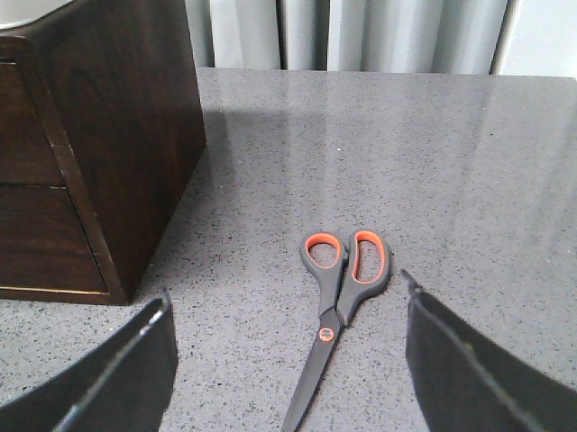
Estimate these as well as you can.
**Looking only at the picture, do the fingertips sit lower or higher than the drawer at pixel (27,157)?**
lower

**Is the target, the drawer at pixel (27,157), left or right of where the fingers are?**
left

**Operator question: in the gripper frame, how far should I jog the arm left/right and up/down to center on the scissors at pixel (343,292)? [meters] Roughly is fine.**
right: 0.04 m and down: 0.11 m

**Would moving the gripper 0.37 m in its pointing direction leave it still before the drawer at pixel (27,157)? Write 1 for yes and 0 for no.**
0

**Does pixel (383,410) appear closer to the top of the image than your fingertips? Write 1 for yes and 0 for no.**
0

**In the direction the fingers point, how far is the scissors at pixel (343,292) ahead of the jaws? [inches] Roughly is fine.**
approx. 8 in

